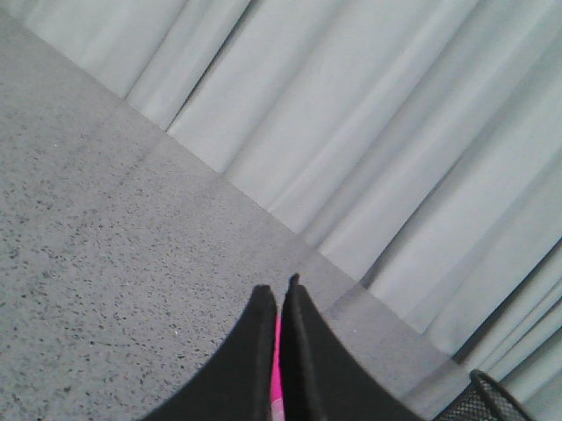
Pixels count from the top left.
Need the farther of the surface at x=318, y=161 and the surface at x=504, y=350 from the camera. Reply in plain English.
The surface at x=504, y=350 is the more distant one.
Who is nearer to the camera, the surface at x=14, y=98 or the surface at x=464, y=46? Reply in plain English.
The surface at x=14, y=98 is the nearer one.
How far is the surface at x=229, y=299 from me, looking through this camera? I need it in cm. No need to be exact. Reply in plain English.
About 37 cm from the camera.
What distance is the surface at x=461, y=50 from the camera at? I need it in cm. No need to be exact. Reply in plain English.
Roughly 66 cm.
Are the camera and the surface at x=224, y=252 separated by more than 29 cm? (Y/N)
Y
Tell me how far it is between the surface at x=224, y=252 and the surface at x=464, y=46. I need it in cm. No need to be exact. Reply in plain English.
It's about 48 cm.
